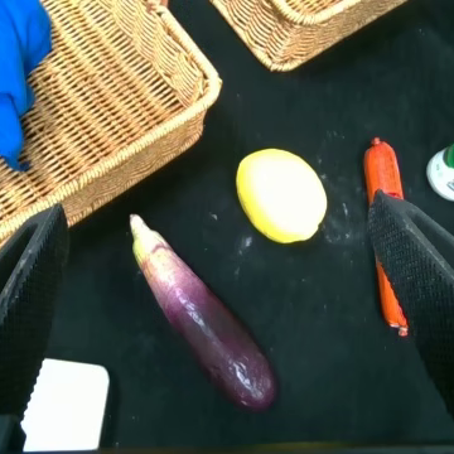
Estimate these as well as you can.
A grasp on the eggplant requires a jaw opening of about 1.5 inches.
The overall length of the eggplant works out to 6.7 inches.
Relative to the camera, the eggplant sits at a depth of 11.2 inches.
